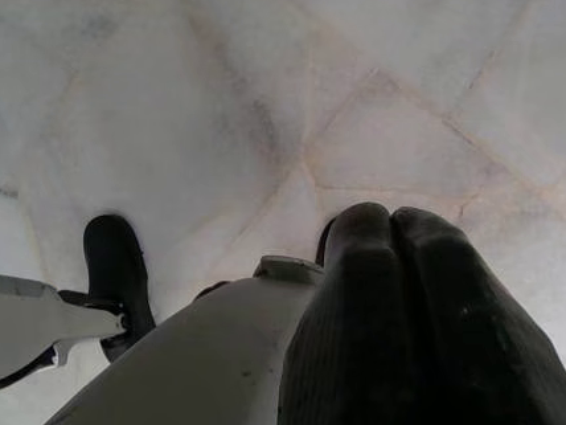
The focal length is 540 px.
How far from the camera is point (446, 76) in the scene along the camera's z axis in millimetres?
616

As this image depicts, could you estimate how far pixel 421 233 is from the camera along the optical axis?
3.10 inches

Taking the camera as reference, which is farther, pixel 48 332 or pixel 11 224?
pixel 11 224

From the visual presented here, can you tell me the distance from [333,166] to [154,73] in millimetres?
263

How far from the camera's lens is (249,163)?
2.193ft

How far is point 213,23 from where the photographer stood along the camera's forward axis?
0.678 m

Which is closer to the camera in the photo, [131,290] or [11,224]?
[131,290]

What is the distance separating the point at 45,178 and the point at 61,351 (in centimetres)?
29.4

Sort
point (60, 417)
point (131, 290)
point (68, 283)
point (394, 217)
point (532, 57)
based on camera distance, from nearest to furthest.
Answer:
point (394, 217)
point (60, 417)
point (532, 57)
point (131, 290)
point (68, 283)

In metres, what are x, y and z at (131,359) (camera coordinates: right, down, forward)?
(-0.040, 0.039, 0.149)

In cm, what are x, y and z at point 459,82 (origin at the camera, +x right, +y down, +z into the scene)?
(21.1, -15.4, 61.3)

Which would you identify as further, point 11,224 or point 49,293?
point 11,224

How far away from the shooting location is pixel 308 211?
65.2cm

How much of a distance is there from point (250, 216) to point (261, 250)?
4.4 cm

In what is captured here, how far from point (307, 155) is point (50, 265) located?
1.207 ft

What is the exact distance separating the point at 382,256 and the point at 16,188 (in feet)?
2.513

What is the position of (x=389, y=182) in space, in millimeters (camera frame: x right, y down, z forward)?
(129, -36, 631)

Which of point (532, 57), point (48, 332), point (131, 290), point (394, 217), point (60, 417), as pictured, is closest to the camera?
point (394, 217)

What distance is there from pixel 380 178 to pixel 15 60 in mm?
515

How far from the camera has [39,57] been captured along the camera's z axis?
0.735 m

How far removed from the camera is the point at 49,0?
2.401ft

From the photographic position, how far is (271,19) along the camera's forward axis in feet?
2.168

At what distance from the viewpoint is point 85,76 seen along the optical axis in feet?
2.358
